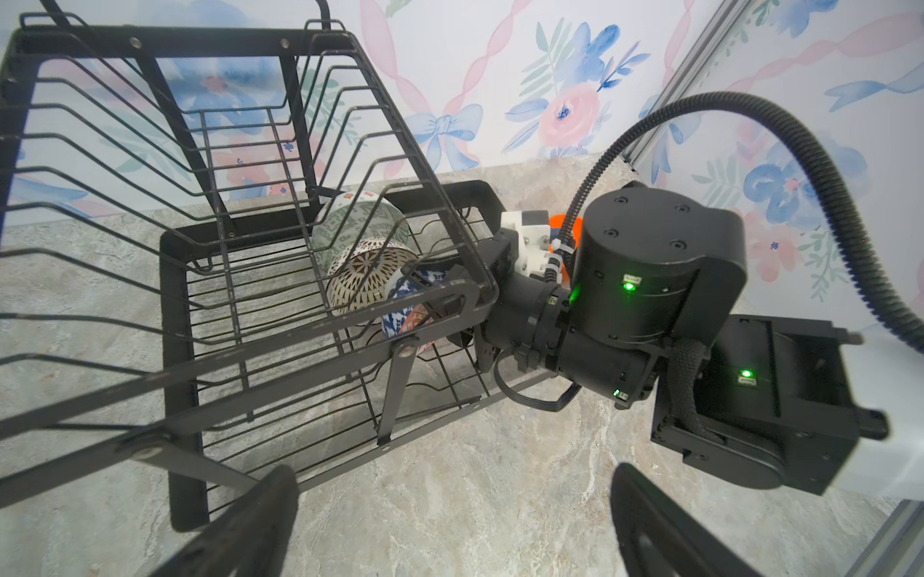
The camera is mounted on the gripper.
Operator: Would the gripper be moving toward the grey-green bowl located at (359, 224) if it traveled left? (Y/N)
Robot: Y
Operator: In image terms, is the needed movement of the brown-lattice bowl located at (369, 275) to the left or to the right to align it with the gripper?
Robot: right
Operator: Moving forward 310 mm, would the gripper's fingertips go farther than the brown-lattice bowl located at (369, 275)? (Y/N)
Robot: Y
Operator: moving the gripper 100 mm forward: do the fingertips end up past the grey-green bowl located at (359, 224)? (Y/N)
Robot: N
